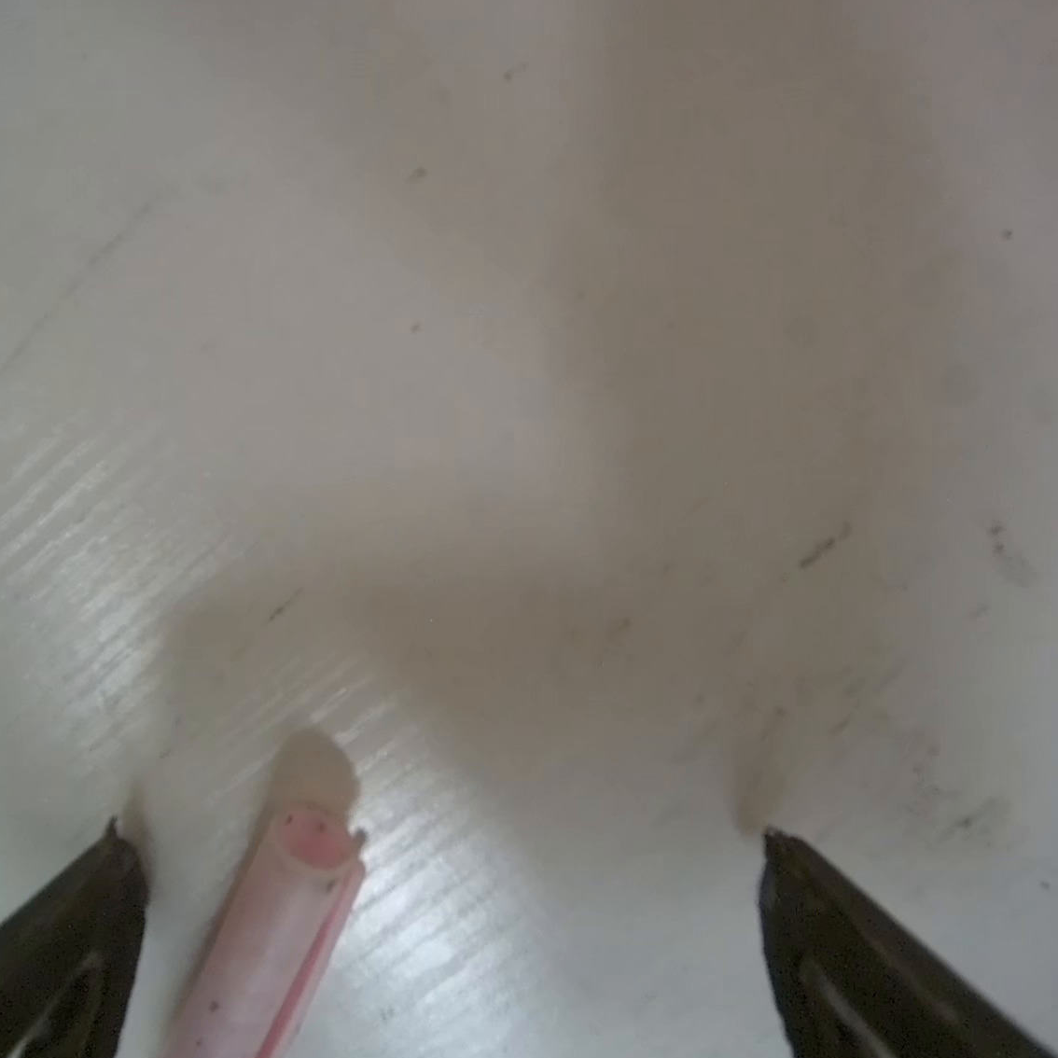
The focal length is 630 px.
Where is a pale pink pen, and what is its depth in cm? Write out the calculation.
Position in the image: (240, 1019)
Edges: (217, 933), (319, 979)
Size in the image = sqrt((319 - 217)**2 + (979 - 933)**2) = 112 px
Real size ~ 1.8 cm
Depth = focal length * real size / size in the image = 630 * 1.8 / 112 = 10.1 cm
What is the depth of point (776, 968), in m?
0.09
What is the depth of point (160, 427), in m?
0.09
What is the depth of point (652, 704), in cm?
9.8
